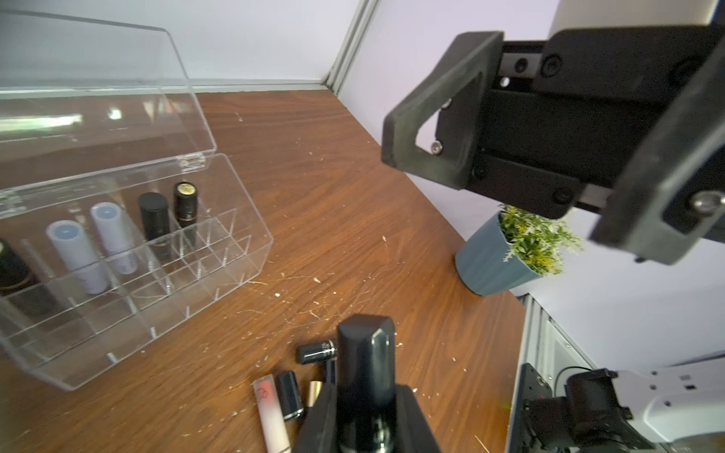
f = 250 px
How much distance lies between the surface at (583, 191) and the surface at (505, 69), point to point? (Unit: centimetres) 6.2
Tell me which of the surface at (210, 430) and the surface at (288, 105) sits nearer to the lens. surface at (210, 430)
Which is more close to camera, the surface at (428, 286) or the surface at (363, 96)? surface at (428, 286)
Could you figure out which of the surface at (505, 69) and the surface at (465, 282) is farther away? surface at (465, 282)
